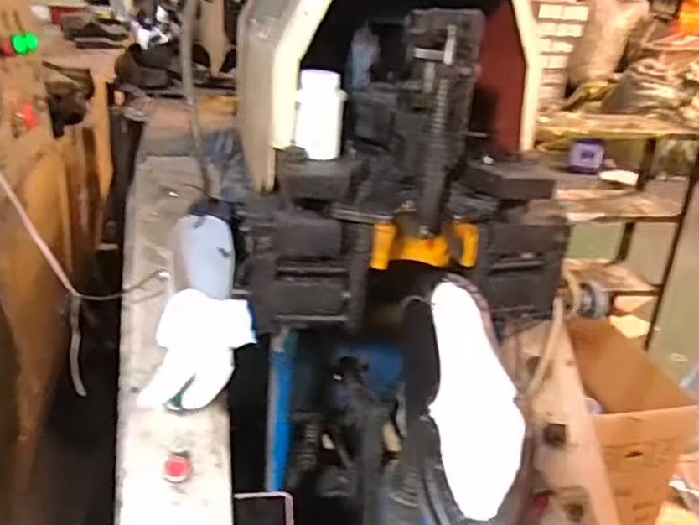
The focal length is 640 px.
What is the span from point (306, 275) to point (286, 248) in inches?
1.79

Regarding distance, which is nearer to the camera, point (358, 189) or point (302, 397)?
point (358, 189)

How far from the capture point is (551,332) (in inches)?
30.63

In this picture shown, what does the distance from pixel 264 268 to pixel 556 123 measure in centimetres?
123.2

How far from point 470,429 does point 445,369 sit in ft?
0.201

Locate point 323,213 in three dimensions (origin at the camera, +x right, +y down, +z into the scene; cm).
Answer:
(-2.9, -5.3, 70.1)

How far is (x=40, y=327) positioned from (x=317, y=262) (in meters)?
0.616

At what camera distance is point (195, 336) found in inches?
27.14

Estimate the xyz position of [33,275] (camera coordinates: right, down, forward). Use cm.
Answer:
(-51.5, 2.1, 104.6)

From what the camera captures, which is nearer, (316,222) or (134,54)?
(316,222)

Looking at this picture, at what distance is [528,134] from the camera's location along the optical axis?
30.23 inches

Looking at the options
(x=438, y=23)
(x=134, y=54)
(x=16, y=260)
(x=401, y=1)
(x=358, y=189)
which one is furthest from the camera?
(x=134, y=54)

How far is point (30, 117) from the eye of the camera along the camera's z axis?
1.025 meters

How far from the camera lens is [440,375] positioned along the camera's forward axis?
52.5 centimetres

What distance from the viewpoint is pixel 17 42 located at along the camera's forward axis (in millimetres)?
1000

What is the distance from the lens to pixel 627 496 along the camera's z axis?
1.246m

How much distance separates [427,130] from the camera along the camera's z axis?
664 millimetres

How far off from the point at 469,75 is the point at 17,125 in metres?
0.737

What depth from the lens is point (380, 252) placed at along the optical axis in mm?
676

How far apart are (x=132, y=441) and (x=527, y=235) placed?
549mm

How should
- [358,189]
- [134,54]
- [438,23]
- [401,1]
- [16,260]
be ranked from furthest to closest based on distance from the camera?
[134,54], [16,260], [401,1], [358,189], [438,23]

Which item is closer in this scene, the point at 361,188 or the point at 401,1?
the point at 361,188

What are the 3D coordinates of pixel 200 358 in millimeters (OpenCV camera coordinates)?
(-160, 103, 689)
